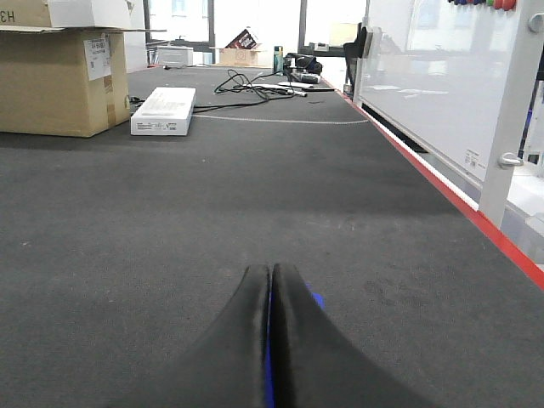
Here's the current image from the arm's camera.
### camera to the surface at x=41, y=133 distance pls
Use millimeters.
1024 millimeters.

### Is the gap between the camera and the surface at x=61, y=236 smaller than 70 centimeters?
Yes.

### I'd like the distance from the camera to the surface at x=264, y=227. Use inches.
23.5 inches.

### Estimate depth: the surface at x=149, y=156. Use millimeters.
897 millimeters.

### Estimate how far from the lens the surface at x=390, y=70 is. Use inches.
51.7 inches.

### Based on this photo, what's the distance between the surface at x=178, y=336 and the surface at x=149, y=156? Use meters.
0.584 meters.

